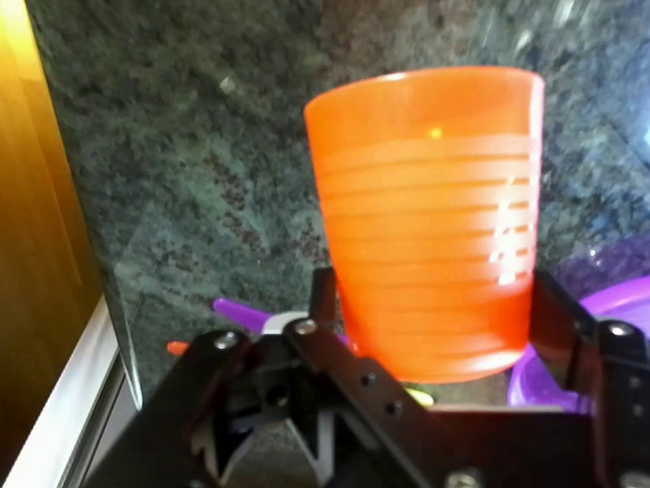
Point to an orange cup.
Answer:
(430, 204)

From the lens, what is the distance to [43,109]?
126.8cm

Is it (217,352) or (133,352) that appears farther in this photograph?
(133,352)

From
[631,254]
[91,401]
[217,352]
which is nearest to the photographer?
[217,352]

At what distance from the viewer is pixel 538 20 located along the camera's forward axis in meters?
0.193

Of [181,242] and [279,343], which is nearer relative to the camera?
[279,343]

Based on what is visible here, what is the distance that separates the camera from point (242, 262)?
0.283m

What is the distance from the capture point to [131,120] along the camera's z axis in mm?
228

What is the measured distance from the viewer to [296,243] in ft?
0.894

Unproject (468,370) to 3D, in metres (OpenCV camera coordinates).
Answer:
(0.041, 0.037, 0.142)

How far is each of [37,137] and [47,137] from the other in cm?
2.8

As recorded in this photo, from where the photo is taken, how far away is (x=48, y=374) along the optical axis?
6.829 ft

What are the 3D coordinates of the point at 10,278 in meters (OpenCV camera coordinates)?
(-1.054, 0.117, 1.698)

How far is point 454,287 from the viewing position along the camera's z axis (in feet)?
0.444

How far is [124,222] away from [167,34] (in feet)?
0.351

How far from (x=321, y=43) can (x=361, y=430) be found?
163 mm

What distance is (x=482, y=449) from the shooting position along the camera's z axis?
8.3 centimetres

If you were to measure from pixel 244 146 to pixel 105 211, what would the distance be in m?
0.087
